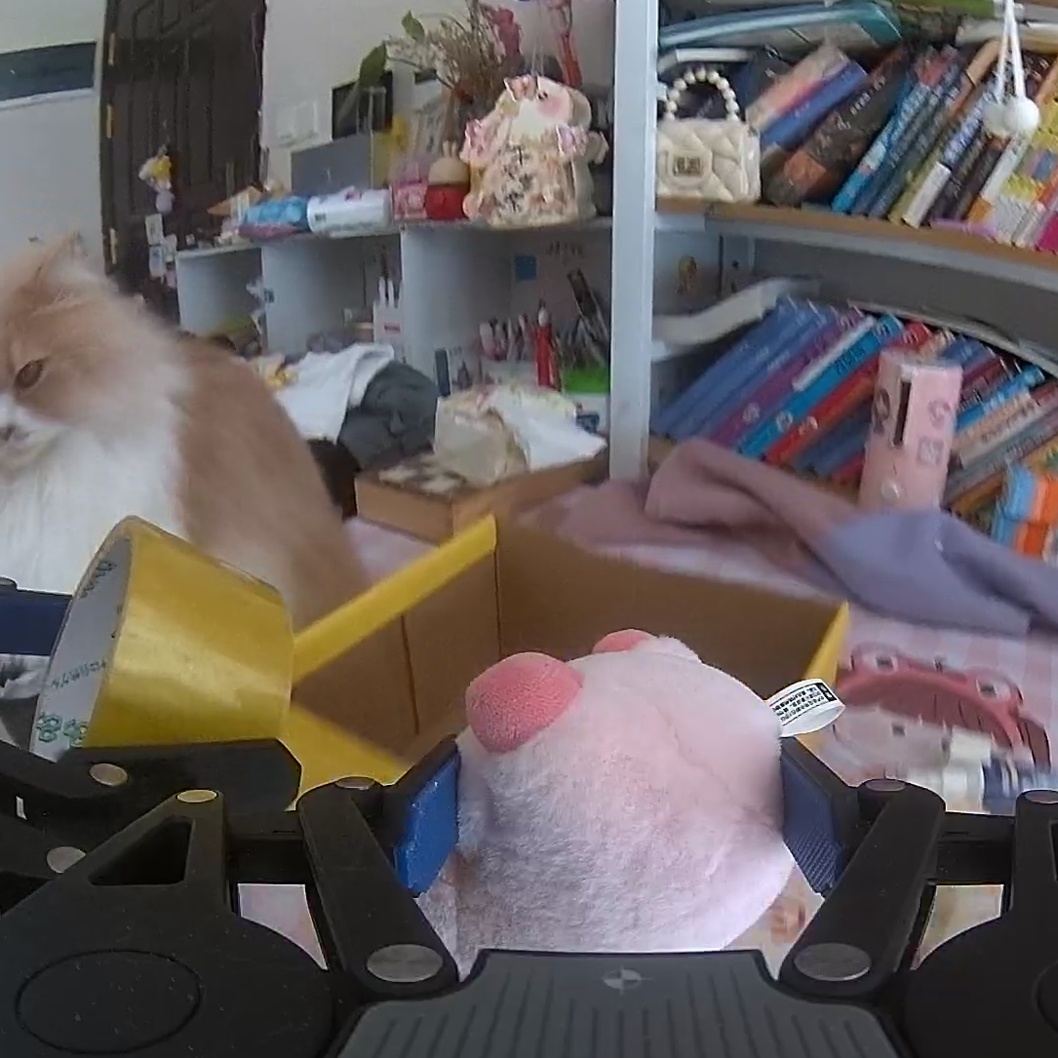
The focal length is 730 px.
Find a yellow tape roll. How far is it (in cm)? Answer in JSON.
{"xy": [173, 648], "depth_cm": 12.6}
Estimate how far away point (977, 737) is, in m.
0.42
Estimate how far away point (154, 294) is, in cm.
185.0
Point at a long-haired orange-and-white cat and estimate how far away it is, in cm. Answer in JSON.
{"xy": [58, 414], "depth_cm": 28.0}
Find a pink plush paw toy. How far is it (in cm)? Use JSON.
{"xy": [617, 784], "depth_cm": 11.0}
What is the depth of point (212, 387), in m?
0.40
